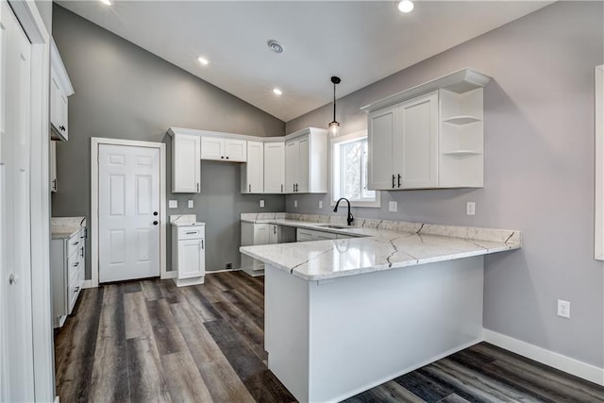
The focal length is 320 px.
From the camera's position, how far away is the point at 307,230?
423 cm

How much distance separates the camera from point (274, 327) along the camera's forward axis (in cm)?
221

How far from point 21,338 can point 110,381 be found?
0.87 metres

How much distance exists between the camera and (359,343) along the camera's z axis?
6.61 ft

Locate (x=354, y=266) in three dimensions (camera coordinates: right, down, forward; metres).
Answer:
(0.28, 0.35, 1.71)

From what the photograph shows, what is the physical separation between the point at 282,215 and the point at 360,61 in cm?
312

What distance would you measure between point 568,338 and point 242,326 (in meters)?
2.65

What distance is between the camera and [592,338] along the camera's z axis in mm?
2178

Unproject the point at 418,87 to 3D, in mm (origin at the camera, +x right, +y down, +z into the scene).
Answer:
(1044, -1023, 2824)

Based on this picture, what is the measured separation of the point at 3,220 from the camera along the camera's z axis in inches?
51.3

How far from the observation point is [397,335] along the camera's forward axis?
7.23ft

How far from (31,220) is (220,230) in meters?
3.80

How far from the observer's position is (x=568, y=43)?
228 cm

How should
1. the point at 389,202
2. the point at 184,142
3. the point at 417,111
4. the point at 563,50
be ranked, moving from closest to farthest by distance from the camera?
1. the point at 563,50
2. the point at 417,111
3. the point at 389,202
4. the point at 184,142

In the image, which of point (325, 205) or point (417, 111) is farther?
point (325, 205)

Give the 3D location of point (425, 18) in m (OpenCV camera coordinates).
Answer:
(1.10, -1.63, 2.80)

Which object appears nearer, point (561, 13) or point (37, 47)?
point (37, 47)

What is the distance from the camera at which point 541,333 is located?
2441 mm

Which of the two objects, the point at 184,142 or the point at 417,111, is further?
the point at 184,142

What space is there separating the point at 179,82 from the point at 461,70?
422 centimetres

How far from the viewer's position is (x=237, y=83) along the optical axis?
5.05m

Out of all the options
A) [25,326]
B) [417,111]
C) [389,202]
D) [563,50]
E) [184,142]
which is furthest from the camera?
[184,142]

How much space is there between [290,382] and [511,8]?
3.22m
